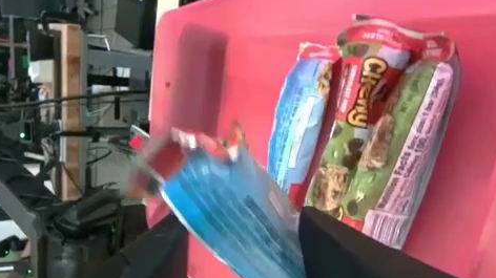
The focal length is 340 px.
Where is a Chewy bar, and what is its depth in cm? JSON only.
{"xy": [306, 89], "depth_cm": 20.5}
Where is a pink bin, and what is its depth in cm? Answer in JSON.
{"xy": [483, 235], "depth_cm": 14.2}
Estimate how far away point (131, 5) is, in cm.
170.8
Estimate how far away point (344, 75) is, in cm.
17.0
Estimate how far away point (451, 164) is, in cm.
15.2
